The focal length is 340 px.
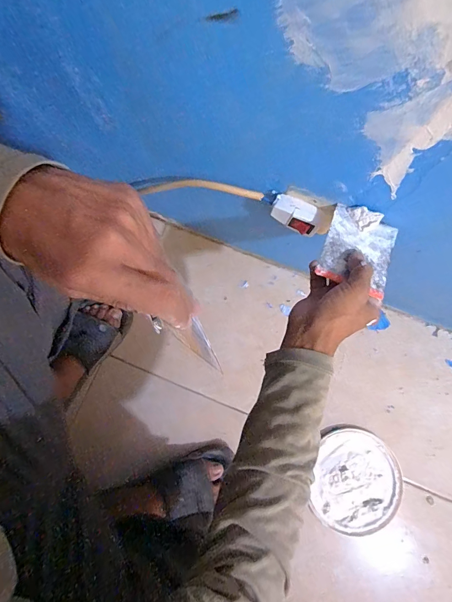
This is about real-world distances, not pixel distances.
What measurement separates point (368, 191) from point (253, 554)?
0.367 m

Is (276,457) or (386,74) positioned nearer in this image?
(386,74)

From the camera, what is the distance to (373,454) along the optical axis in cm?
63.1

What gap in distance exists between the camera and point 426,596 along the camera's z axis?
588 millimetres

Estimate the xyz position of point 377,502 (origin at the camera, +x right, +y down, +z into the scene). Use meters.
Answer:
(0.274, 0.365, 0.616)

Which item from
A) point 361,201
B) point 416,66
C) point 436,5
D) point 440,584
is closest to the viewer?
point 436,5

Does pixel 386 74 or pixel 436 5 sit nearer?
pixel 436 5

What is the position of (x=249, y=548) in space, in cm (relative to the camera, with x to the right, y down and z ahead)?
(2.0, 20.5, 28.1)

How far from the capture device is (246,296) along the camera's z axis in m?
0.689

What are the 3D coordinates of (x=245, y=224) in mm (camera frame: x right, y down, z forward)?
(40, -157, 697)

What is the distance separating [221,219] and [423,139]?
452 mm

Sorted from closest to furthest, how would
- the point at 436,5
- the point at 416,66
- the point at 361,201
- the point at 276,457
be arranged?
the point at 436,5
the point at 416,66
the point at 276,457
the point at 361,201

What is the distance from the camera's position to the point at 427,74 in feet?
0.763

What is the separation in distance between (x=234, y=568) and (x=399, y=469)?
1.602 feet

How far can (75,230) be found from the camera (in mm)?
185

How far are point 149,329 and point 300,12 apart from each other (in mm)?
546

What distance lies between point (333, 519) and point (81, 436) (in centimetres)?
47.5

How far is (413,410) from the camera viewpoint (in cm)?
65.6

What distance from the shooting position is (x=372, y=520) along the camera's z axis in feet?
1.991

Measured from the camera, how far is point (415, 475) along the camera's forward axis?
0.635 metres

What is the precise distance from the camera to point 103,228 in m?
0.186

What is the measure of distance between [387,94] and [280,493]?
1.100ft

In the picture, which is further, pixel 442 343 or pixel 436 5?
pixel 442 343
